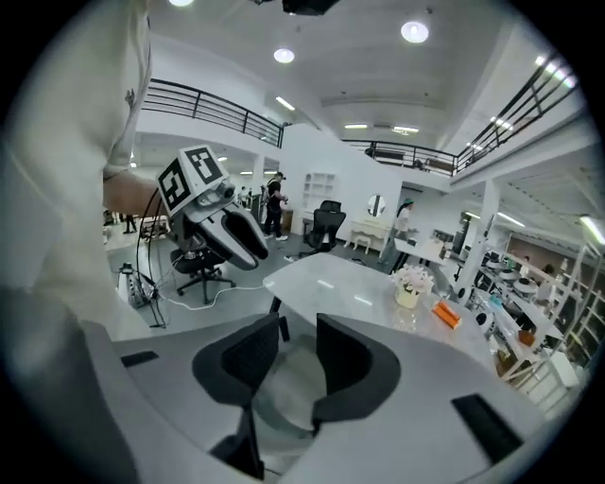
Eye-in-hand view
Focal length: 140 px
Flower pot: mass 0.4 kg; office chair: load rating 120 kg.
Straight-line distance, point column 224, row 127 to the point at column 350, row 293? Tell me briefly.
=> They're about 4.55 metres apart.
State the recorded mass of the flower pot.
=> The flower pot's recorded mass is 0.4 kg.
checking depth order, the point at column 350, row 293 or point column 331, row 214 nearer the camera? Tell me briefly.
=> The closer one is the point at column 350, row 293.
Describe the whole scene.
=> A gripper's dark jaws are in the foreground, facing a glossy pale table with a pot of flowers and an orange item on it. A second gripper with black-and-white square markers is held up on the left. Behind them is a large white room with office chairs, a few people, cluttered shelves on the right and a railed upper level.
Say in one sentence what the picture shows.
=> A wide-angle view from a gripper shows a bright, white, two-level workspace with a table, office chairs, shelves and several people.
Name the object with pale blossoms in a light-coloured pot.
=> A pot of flowers
